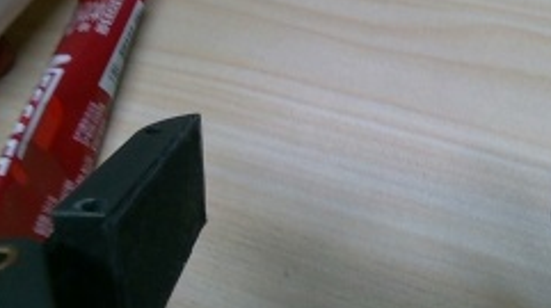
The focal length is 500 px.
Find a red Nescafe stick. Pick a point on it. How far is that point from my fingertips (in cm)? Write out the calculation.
Where the fingertips would meet: at (369, 145), depth: about 11.2 cm
Red Nescafe stick: at (46, 160), depth: about 11.8 cm
Ahead = object depth - fingertip depth = 11.8 - 11.2 = 0.6 cm
Right of the fingertips: about -7.6 cm
Down from the fingertips: about 0.4 cm
Straight-line distance = sqrt(ahead^2 + right^2 + down^2) = sqrt(0.6^2 + (-7.6)^2 + 0.4^2) = 7.6 cm
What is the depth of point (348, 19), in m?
0.159
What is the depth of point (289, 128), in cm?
13.8
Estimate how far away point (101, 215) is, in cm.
6.2
